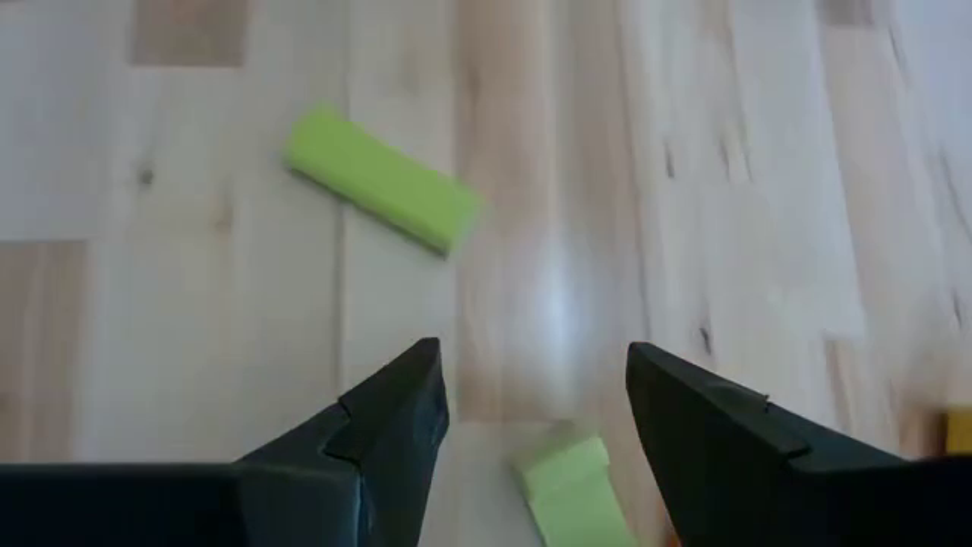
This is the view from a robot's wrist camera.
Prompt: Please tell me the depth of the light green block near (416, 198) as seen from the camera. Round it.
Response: 7 inches

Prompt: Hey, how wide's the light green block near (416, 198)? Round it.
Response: 1 inch

